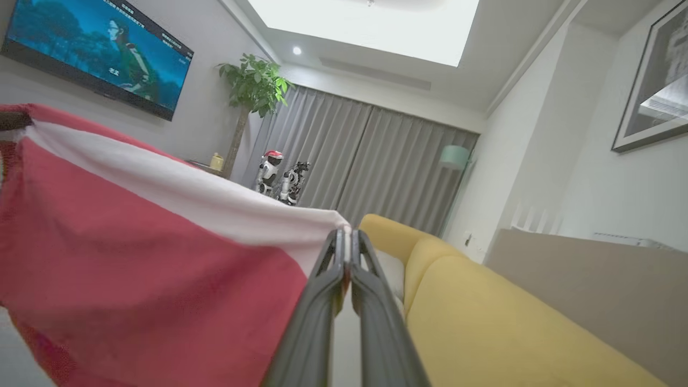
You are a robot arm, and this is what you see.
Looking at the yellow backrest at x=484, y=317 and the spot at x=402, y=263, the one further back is the spot at x=402, y=263.
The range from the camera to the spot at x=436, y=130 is 3.5 m.
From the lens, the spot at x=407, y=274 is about 2.0 m away.
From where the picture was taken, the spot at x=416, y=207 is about 3.5 m away.
